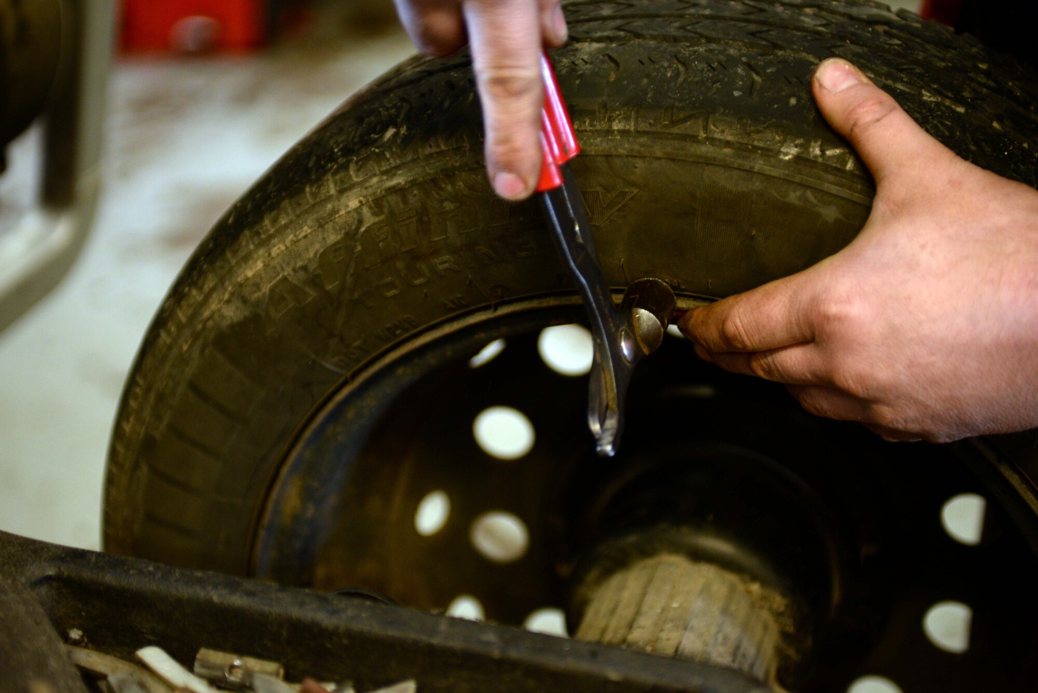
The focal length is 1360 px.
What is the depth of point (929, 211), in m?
0.538
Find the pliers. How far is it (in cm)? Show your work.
Position in the image: (589, 278)
Opposite edges: (543, 57), (614, 452)
Size in pixels = sqrt((614 - 543)**2 + (452 - 57)**2) = 401 px
Real size ~ 17.0 cm
Depth = focal length * real size / size in pixels = 1360 * 17.0 / 401 = 57.7 cm
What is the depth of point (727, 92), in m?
0.575
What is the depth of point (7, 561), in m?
0.567
